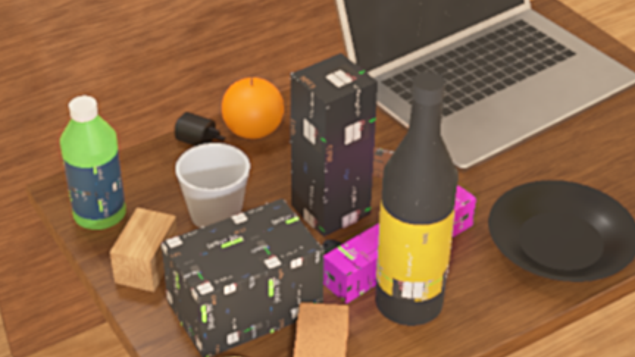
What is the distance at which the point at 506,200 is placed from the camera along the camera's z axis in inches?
54.49

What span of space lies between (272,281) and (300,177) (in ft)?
0.624

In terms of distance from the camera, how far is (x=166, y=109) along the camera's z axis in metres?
1.908

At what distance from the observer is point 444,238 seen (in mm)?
1186

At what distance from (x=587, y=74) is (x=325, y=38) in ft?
1.839

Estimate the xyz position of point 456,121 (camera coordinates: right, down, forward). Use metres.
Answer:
(0.182, -0.075, 1.514)

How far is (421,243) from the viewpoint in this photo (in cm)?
117.5

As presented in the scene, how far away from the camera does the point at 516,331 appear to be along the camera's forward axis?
125.3 centimetres

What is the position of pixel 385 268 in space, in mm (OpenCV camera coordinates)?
(72, 95, 1220)

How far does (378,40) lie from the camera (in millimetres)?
1579

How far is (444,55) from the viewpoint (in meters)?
1.628

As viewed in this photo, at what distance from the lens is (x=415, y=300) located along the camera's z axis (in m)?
1.230

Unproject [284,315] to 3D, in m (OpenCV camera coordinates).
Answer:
(-0.036, 0.148, 1.239)

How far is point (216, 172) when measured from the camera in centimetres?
139.1
